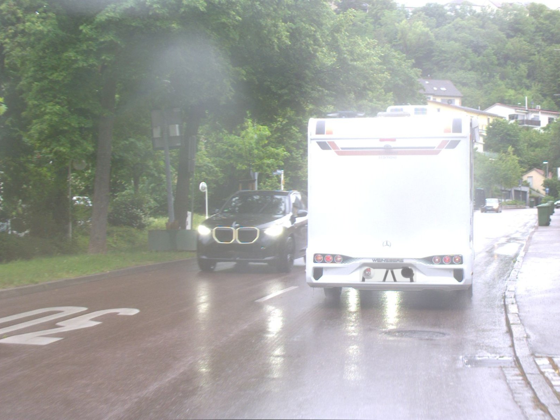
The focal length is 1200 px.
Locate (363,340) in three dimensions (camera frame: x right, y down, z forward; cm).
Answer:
(90, 140, 1295)

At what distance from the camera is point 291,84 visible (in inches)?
1256

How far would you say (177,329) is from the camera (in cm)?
1398

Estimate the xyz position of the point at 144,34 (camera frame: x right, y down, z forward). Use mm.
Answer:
(-2854, -3660, 25130)

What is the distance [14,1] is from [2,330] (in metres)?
13.9

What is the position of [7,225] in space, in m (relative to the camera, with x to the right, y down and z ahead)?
(-8.05, 0.45, 35.25)

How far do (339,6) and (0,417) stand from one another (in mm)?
24343

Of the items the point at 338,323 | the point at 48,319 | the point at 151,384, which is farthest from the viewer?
the point at 338,323

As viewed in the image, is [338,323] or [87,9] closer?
[338,323]

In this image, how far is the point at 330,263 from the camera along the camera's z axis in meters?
16.0

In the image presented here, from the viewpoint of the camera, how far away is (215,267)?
24.4 meters

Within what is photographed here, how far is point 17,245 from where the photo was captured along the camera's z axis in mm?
31165

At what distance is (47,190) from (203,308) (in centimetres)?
2094

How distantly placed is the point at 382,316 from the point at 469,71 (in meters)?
3.37

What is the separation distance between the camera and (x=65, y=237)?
35255 millimetres

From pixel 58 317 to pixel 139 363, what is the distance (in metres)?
4.00

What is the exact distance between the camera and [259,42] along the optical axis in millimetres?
26706

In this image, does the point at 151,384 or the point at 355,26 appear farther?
the point at 355,26

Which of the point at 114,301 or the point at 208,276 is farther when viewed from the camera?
the point at 208,276

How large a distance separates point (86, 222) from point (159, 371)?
90.1 ft

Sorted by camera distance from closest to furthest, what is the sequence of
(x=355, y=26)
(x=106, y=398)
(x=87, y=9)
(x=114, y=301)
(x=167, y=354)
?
(x=106, y=398), (x=167, y=354), (x=114, y=301), (x=87, y=9), (x=355, y=26)

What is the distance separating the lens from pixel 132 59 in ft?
80.8

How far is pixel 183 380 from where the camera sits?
33.2 feet
